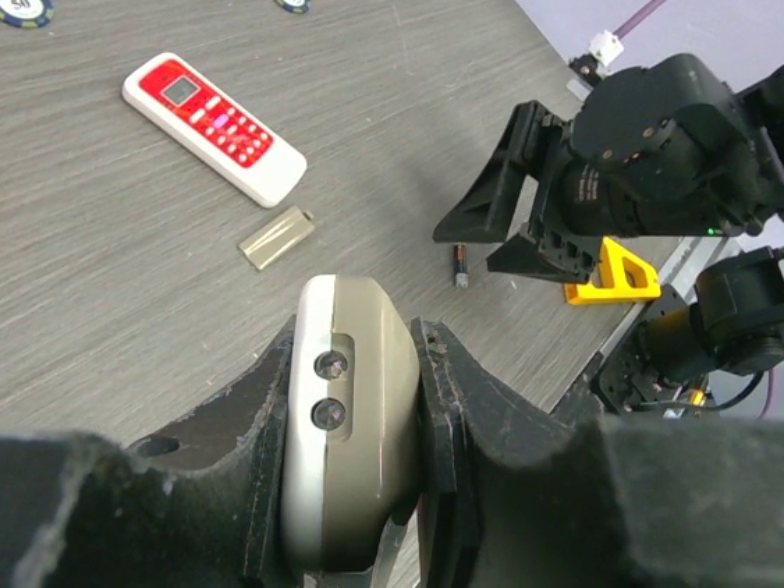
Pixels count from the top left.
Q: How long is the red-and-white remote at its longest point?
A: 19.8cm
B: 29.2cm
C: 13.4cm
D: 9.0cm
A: C: 13.4cm
